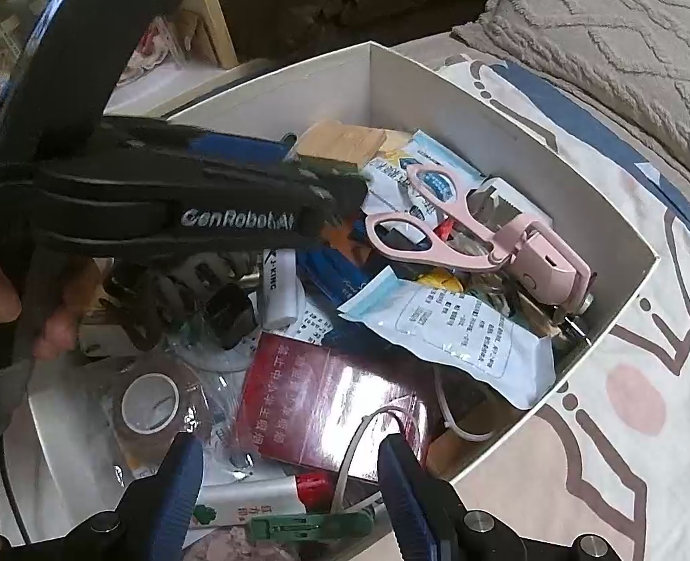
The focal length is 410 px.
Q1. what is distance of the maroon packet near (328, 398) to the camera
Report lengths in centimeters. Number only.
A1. 17.5

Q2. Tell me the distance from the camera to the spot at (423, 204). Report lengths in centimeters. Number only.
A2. 25.3

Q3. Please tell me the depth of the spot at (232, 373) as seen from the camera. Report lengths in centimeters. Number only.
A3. 18.2

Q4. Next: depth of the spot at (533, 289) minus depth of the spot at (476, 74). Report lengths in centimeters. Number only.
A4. -21.6

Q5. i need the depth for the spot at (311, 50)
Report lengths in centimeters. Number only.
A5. 46.0

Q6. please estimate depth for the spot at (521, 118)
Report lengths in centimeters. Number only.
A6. 38.7

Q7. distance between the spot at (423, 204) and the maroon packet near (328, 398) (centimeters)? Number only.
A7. 13.8

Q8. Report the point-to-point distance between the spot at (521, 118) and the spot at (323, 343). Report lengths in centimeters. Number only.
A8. 33.6

